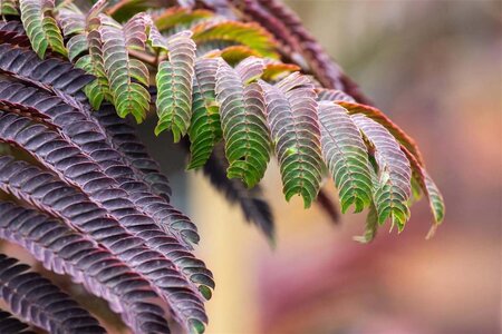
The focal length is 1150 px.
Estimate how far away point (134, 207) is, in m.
0.558
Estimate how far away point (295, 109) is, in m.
0.580
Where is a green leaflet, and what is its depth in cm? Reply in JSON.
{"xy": [296, 135], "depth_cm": 57.0}
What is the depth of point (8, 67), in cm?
58.8
